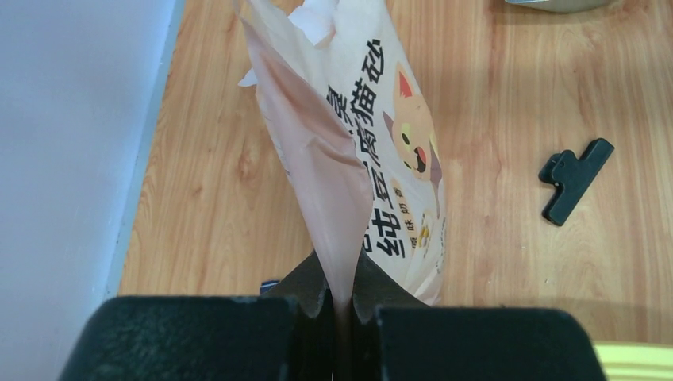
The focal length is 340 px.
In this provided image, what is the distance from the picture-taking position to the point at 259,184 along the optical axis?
1.409 ft

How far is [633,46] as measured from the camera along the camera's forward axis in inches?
14.63

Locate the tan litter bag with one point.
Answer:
[373,159]

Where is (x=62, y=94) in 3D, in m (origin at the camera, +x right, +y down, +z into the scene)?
(-0.326, -0.116, 0.394)

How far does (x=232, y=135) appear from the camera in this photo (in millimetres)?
454

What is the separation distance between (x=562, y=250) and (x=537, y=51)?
0.227 m

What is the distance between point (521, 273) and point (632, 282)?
0.097m

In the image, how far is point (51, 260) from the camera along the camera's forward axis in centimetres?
39.1

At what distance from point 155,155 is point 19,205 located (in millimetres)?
156

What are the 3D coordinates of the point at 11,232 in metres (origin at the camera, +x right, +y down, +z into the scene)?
(-0.344, 0.041, 0.353)

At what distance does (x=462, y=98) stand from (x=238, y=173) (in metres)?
0.289

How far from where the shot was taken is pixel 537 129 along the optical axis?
0.373m

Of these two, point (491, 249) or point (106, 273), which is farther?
point (106, 273)

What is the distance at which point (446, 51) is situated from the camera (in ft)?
1.369

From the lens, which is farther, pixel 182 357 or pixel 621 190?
pixel 621 190

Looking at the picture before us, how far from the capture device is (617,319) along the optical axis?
31.8cm

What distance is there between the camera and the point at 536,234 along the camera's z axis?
1.145ft

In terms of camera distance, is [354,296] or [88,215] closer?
[354,296]
